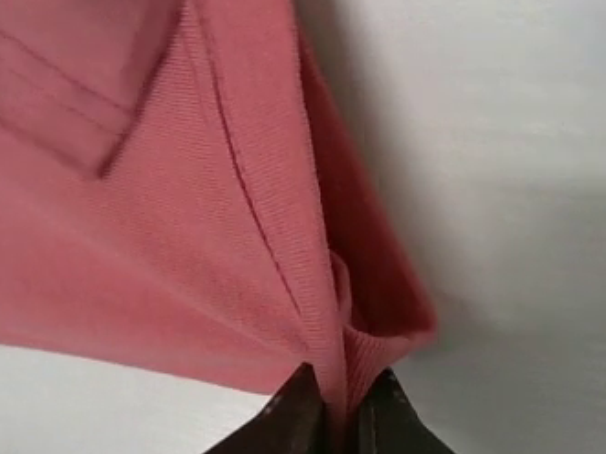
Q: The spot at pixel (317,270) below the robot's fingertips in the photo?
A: No
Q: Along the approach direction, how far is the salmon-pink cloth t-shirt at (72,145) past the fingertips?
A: 3.4 centimeters
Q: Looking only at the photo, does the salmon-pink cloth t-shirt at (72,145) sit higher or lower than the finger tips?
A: Higher
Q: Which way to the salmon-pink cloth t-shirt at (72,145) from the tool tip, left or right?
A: Left
